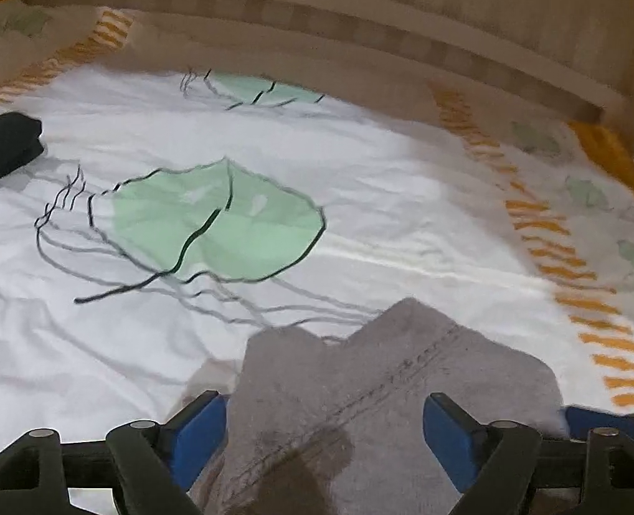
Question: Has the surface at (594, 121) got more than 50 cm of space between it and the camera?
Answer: Yes.

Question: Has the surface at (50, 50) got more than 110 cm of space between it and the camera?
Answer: No.

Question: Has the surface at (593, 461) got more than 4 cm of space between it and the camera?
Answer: Yes.

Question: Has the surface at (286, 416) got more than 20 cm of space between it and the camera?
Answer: Yes.

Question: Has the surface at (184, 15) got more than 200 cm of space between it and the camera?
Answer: No.

